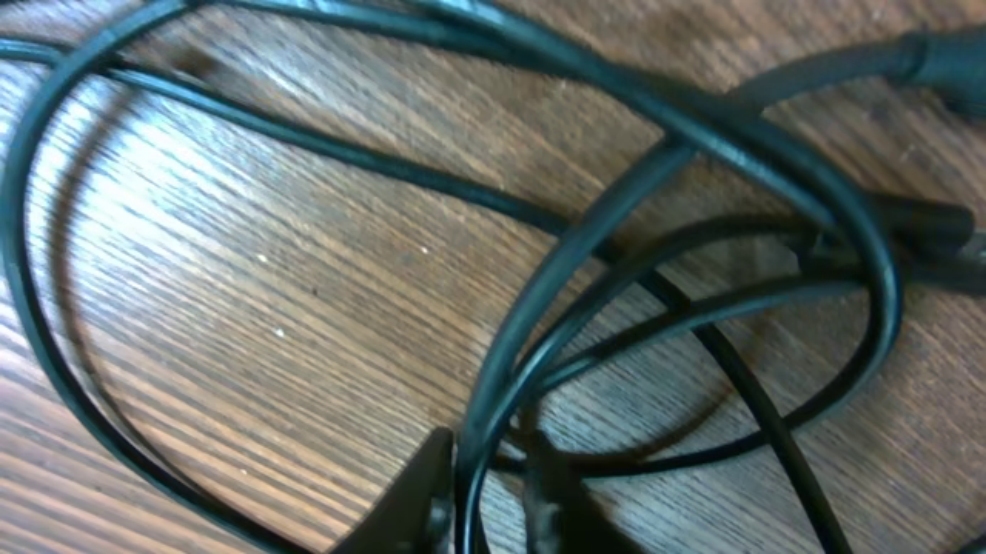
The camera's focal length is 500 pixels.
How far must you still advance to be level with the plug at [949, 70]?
0.5cm.
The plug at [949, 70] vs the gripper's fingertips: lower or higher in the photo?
Higher.
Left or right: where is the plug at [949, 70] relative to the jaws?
Right.
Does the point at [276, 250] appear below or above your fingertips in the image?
Above.
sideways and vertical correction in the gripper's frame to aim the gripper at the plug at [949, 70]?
6.5cm right / 6.8cm up.
